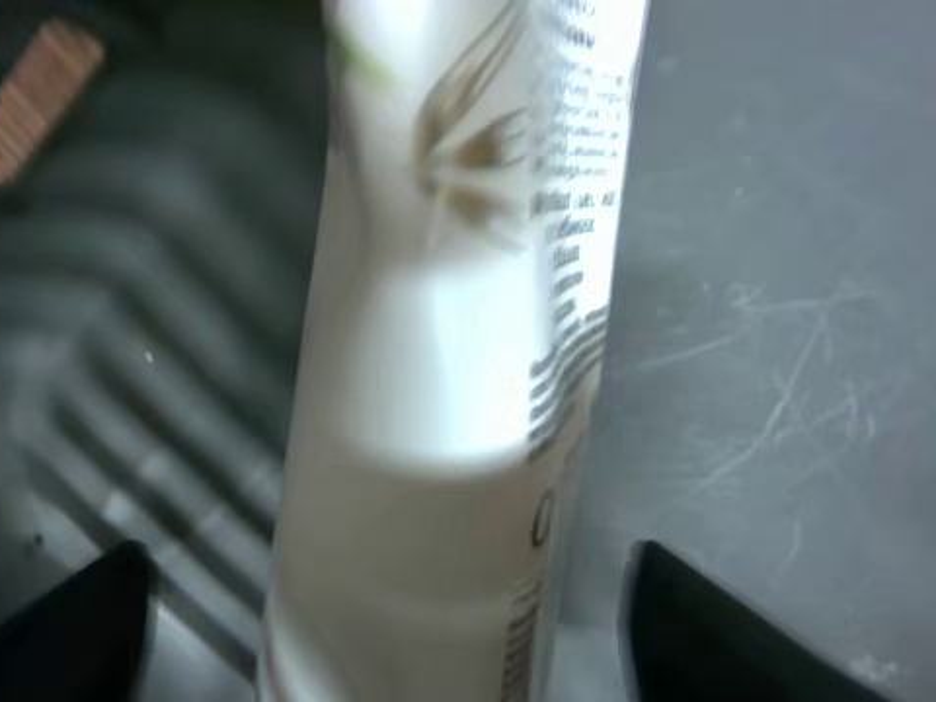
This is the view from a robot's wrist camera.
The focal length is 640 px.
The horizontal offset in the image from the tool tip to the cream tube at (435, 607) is 0.7cm to the right.
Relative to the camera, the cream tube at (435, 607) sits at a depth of 6.7cm.
